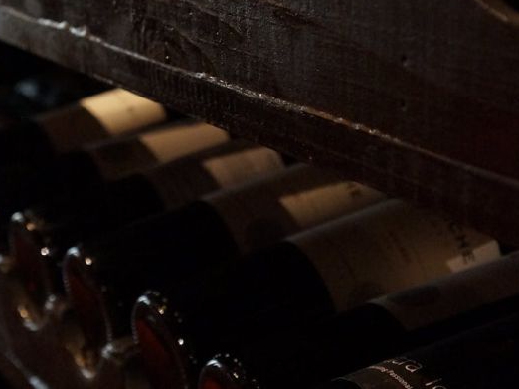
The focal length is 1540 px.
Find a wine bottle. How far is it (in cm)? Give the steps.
Location: (197, 243)
Edges: (69, 296), (364, 186)
Apparent span = √((364 − 69)² + (296 − 186)²) = 315 px
Real span ≈ 17.6 cm
Depth = focal length × real span ÷ apparent span = 1540 × 17.6 ÷ 315 = 86.0 cm
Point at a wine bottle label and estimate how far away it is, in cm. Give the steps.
Location: (389, 252)
Edges: (309, 258), (494, 242)
Apparent span = √((494 − 309)² + (258 − 242)²) = 186 px
Real span ≈ 9.5 cm
Depth = focal length × real span ÷ apparent span = 1540 × 9.5 ÷ 186 = 78.7 cm
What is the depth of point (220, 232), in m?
0.855
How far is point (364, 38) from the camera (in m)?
0.577
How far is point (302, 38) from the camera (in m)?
0.605
